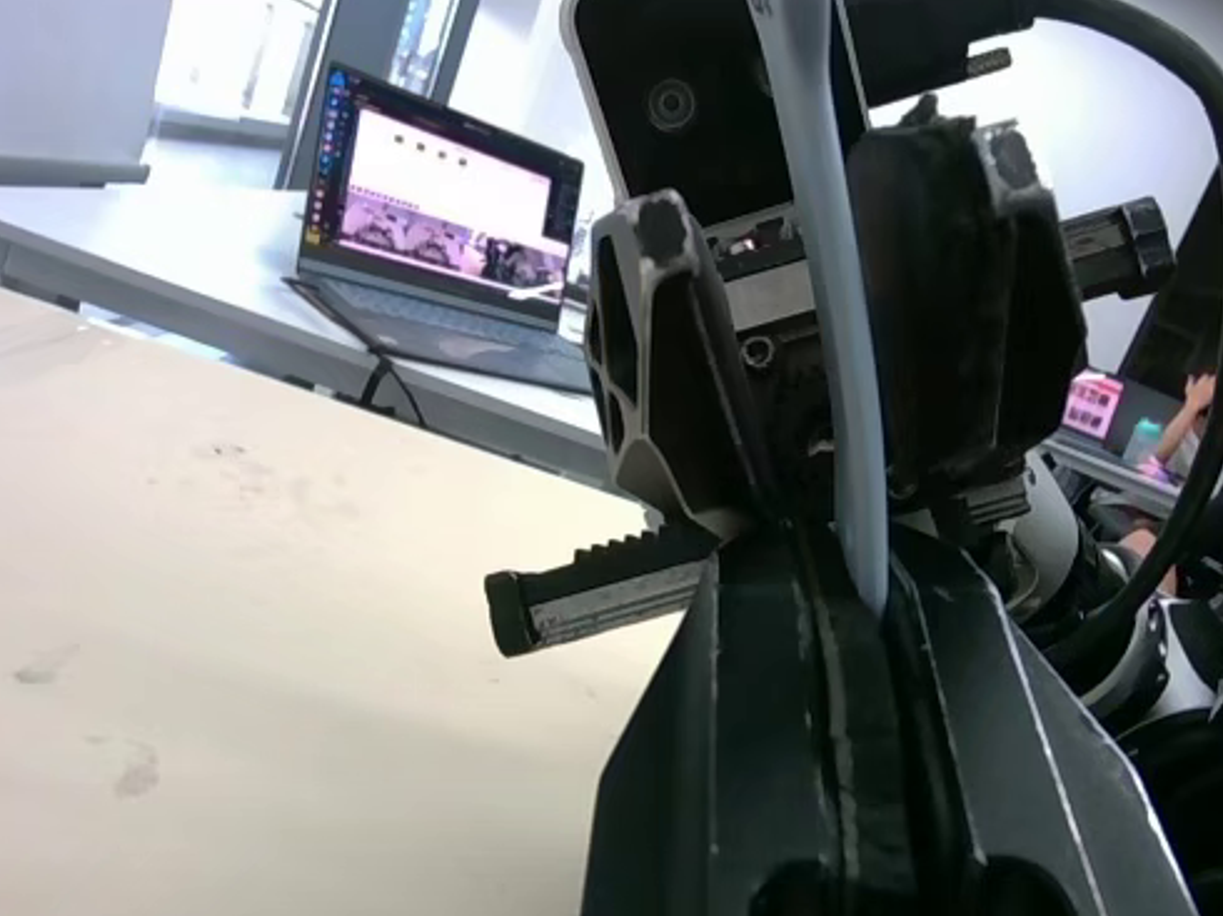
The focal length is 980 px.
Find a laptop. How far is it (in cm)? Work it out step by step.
Position in the image: (440, 215)
Edges: (308, 201), (568, 249)
Size in the image = √((568 − 308)² + (249 − 201)²) = 264 px
True size ≈ 28.7 cm
Depth = focal length × true size / size in the image = 980 × 28.7 / 264 = 106.5 cm
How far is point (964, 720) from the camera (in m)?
0.064
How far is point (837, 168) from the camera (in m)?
0.073
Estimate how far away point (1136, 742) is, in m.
0.313
